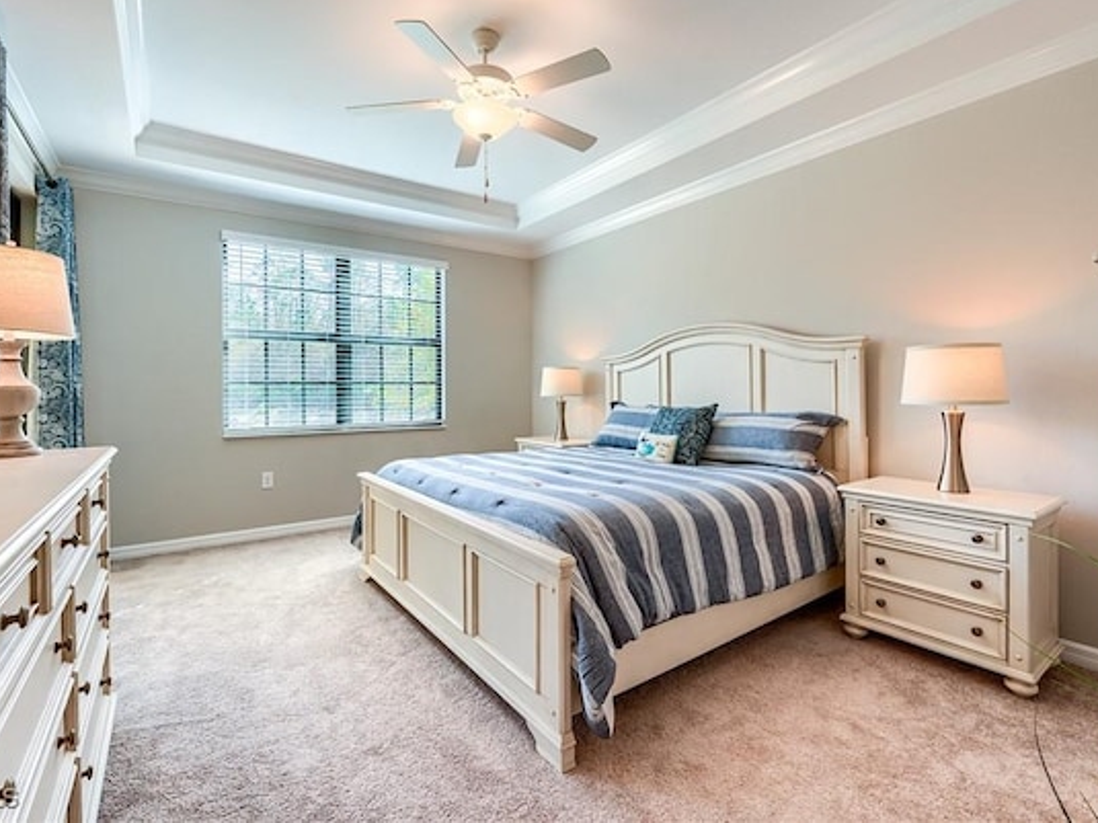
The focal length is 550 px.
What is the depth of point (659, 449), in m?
3.312
